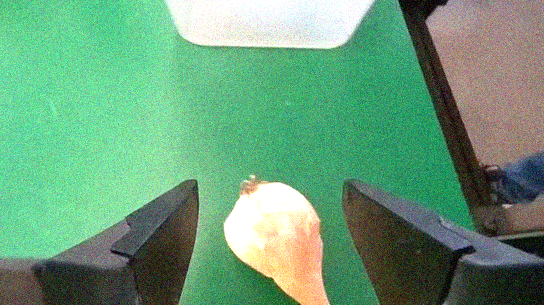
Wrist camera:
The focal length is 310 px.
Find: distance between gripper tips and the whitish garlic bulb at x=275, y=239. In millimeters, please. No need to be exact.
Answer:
22
